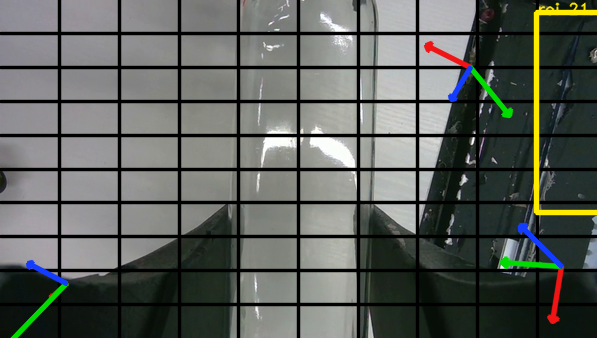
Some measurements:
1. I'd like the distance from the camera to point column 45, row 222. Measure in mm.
Roughly 232 mm
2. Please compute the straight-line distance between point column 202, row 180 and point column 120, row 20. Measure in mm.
Roughly 135 mm
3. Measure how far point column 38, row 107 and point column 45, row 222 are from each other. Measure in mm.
Roughly 88 mm
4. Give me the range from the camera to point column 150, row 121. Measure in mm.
Roughly 231 mm
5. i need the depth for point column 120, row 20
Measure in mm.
Roughly 227 mm
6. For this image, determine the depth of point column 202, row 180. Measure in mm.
Roughly 234 mm
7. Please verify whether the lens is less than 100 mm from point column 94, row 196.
No
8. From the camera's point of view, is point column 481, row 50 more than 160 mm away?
Yes
